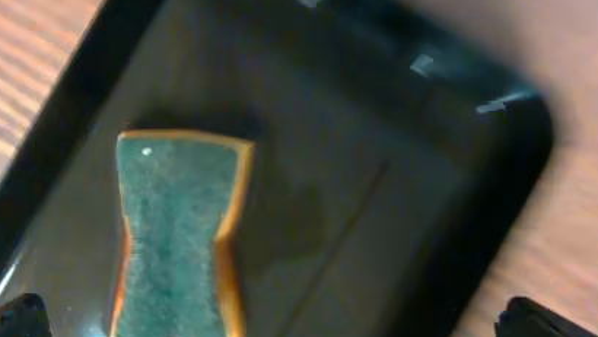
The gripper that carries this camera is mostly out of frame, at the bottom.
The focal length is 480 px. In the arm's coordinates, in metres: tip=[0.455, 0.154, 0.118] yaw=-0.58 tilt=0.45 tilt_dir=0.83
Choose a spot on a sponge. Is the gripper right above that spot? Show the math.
Sponge: at (180, 241)
Going straight down, the gripper lands at: (250, 223)
Error right in the picture ~ -0.029 m
Error up in the picture ~ -0.003 m
Picture right, in the arm's axes = (cos(yaw), sin(yaw)) = (cos(-0.58), sin(-0.58)) = (0.836, -0.548)
Picture up, in the arm's axes = (-sin(yaw), cos(yaw)) = (0.548, 0.836)
Move = error right * picture right + error up * picture up = -0.029 * (0.836, -0.548) + (-0.003) * (0.548, 0.836) = (-0.026, 0.013) m
New position = tip + move = (0.455, 0.154) + (-0.026, 0.013) = (0.429, 0.167) m
Distance to move = sqrt((-0.026)**2 + 0.013**2) = 0.029 m
Lined up (within 0.02 m)? 0.029 >= 0.02, so no
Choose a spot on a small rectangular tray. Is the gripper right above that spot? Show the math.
Small rectangular tray: at (416, 183)
Going straight down, the gripper lands at: (250, 223)
Error right in the picture ~ 0.079 m
Error up in the picture ~ 0.020 m
Picture right, in the arm's axes = (cos(yaw), sin(yaw)) = (cos(-0.58), sin(-0.58)) = (0.836, -0.548)
Picture up, in the arm's axes = (-sin(yaw), cos(yaw)) = (0.548, 0.836)
Move = error right * picture right + error up * picture up = 0.079 * (0.836, -0.548) + 0.020 * (0.548, 0.836) = (0.077, -0.027) m
New position = tip + move = (0.455, 0.154) + (0.077, -0.027) = (0.532, 0.127) m
Distance to move = sqrt(0.077**2 + (-0.027)**2) = 0.082 m
Lined up (within 0.02 m)? 0.082 >= 0.02, so no
